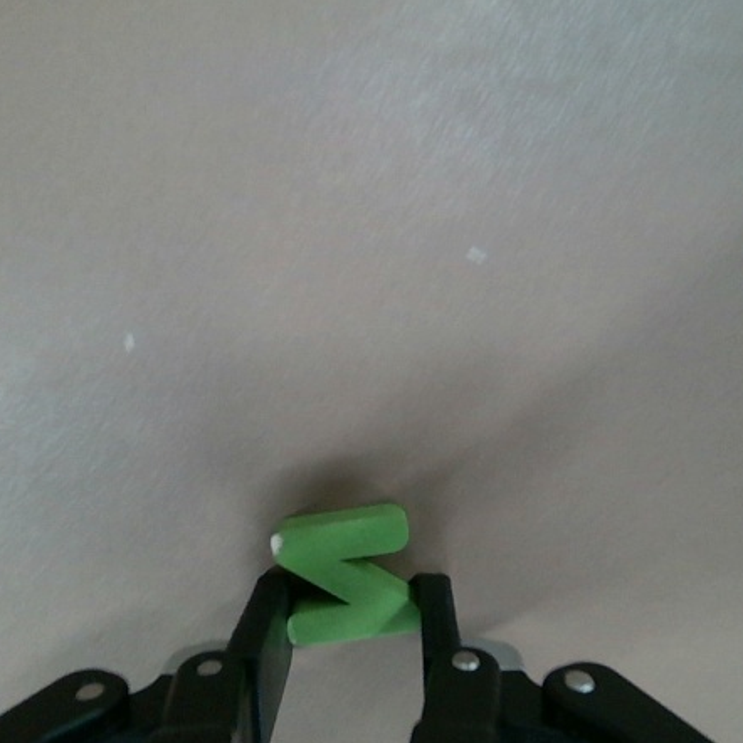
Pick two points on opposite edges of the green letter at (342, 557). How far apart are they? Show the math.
Physical size ≈ 3.1 cm
Endpoints: (336, 511), (354, 640)
Size in pixels = sqrt((354 - 336)^2 + (640 - 511)^2) = 130 px
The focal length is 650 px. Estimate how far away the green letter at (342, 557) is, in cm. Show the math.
Distance = focal length * physical size / size in pixels = 650 * 3.1 / 130 = 15.5 cm
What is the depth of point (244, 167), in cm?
14.0
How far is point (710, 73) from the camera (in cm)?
13.7
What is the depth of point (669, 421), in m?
0.15
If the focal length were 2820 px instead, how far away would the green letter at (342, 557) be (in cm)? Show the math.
Distance = focal length * physical size / size in pixels = 2820 * 3.1 / 130 = 67.2 cm
